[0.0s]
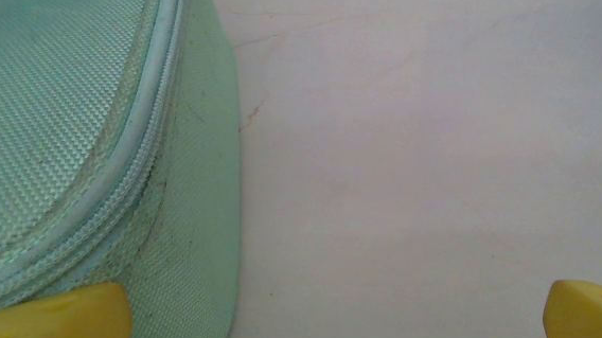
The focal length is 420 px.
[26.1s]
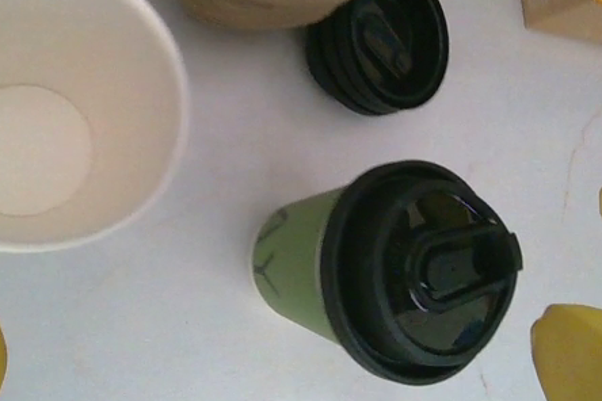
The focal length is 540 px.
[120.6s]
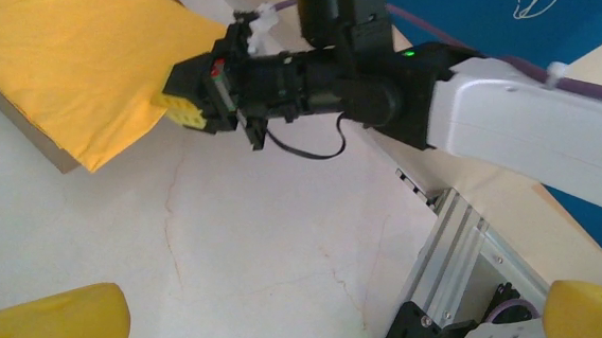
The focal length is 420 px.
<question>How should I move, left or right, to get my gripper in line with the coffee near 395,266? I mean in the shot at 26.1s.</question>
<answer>right</answer>
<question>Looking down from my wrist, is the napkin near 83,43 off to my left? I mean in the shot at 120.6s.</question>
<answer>yep</answer>
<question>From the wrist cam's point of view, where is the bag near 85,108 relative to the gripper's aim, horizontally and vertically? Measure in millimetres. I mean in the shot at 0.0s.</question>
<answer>left by 63 millimetres, up by 36 millimetres</answer>
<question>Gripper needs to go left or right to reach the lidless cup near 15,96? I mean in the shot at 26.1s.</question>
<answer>left</answer>
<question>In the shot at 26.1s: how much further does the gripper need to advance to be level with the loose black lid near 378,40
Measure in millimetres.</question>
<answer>256 millimetres</answer>
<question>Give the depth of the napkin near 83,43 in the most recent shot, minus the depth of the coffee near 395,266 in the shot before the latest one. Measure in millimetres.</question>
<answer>226 millimetres</answer>
